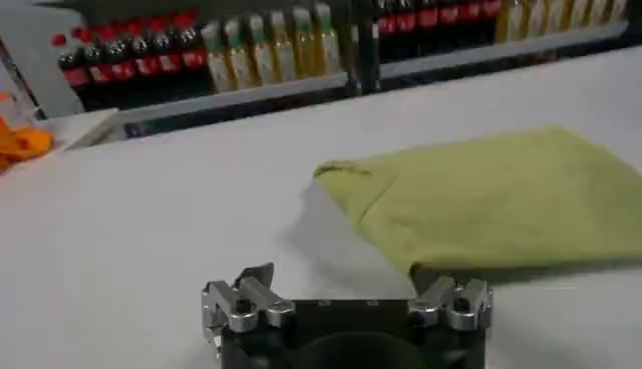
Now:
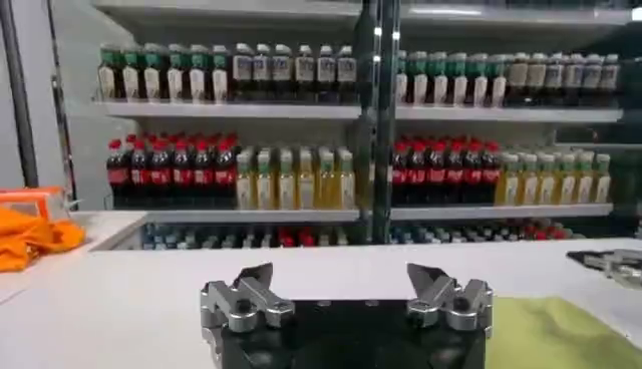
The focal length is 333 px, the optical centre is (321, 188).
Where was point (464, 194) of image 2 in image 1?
[461, 37]
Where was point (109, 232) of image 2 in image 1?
[80, 132]
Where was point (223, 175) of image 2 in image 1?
[191, 58]
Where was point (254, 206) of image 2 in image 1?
[233, 86]
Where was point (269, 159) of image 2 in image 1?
[238, 30]
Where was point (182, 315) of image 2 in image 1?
[163, 190]
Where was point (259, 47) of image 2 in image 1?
out of view
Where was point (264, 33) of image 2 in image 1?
out of view
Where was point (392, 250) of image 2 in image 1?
[381, 99]
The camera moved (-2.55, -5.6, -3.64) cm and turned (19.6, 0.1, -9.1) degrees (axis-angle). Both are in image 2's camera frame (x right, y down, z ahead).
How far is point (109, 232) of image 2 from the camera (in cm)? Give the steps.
Match in image 1: (80, 132)
Lens distortion: small
With the camera's turn undone = (80, 132) rotated by (-19.6, -0.1, 9.1) degrees = (86, 209)
Shift in x = 86 − 109 = -23 px
Pixels from centre = 86 − 321 = -235 px
Depth = (focal length × move right − pixels from centre × move ahead) / shift = (333 × (-2.55) − (-235) × (-3.64)) / (-23) = (-849.15 − 855.4) / (-23) = -1704.55 / (-23) = 74.1 cm
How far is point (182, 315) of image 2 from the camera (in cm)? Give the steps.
Match in image 1: (163, 190)
Lens distortion: small
With the camera's turn undone = (163, 190) rotated by (-19.6, -0.1, 9.1) degrees = (147, 281)
Shift in x = 147 − 182 = -35 px
Pixels from centre = 147 − 321 = -174 px
Depth = (focal length × move right − pixels from centre × move ahead) / shift = (333 × (-2.55) − (-174) × (-3.64)) / (-35) = (-849.15 − 633.36) / (-35) = -1482.51 / (-35) = 42.4 cm
